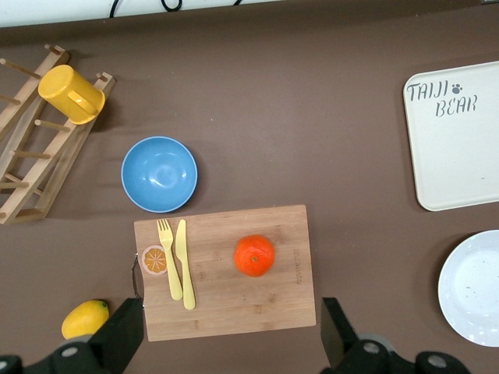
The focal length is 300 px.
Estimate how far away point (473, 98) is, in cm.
58.0
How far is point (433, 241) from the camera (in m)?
0.59
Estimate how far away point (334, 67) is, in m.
0.58
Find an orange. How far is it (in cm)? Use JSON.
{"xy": [255, 255], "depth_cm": 52.0}
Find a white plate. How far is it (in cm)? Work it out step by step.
Pixel: (475, 287)
Opposite edges: (468, 238), (468, 340)
Size in the image = 340 - 238 = 102 px
Actual size ≈ 19.9 cm
Distance = focal length · actual size / size in the image = 300 · 19.9 / 102 = 58.5 cm
